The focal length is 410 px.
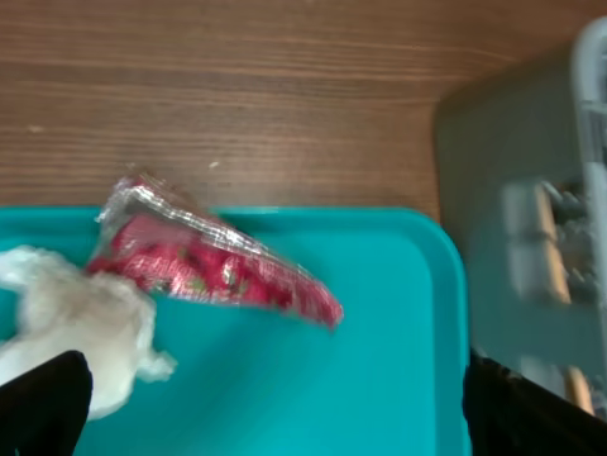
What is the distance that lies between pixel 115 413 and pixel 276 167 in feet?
0.519

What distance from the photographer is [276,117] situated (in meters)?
0.245

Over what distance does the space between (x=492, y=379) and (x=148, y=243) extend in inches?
5.97

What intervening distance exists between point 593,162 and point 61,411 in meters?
0.219

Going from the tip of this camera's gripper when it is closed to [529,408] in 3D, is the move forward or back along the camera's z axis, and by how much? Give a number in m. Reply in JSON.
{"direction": "back", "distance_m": 0.020}

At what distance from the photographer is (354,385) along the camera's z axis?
24.7cm

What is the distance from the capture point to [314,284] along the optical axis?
0.215 meters

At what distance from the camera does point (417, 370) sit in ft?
0.858

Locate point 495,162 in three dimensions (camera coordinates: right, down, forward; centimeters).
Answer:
(10.7, -3.7, 23.7)

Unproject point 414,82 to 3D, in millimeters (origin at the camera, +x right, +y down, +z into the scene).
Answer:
(73, -97, 278)

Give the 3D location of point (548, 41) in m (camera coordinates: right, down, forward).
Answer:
(0.184, -0.141, 0.319)

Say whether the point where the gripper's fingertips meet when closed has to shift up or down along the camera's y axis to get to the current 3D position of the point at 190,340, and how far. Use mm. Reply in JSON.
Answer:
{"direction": "down", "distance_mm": 26}

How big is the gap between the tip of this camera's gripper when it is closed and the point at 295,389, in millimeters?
152

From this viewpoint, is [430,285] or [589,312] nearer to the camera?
[589,312]

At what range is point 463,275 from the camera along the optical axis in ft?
0.846

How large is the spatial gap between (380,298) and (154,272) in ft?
0.442

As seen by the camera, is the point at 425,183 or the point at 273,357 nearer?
the point at 273,357

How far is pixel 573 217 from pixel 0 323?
11.00 inches

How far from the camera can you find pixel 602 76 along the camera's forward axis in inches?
7.46

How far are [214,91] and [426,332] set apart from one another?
0.196 metres

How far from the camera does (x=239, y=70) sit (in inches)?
9.42

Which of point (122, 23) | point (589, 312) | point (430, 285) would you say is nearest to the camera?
point (589, 312)

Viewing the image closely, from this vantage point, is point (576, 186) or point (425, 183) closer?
point (576, 186)

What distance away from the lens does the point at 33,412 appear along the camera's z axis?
71 millimetres

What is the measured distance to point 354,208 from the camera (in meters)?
0.257

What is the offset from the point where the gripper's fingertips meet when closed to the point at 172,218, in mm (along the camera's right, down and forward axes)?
(-54, -38, 93)

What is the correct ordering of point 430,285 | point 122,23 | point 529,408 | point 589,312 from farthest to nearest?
point 430,285
point 122,23
point 589,312
point 529,408
